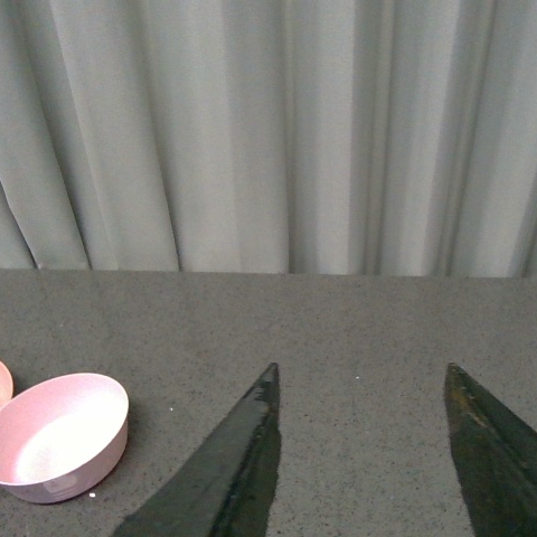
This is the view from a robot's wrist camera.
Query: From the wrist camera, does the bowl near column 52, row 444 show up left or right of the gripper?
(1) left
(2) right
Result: (1) left
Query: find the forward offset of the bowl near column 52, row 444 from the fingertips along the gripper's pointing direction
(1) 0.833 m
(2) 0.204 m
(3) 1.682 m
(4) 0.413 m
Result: (2) 0.204 m
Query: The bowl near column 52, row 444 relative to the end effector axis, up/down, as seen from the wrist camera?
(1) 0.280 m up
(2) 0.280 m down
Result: (2) 0.280 m down
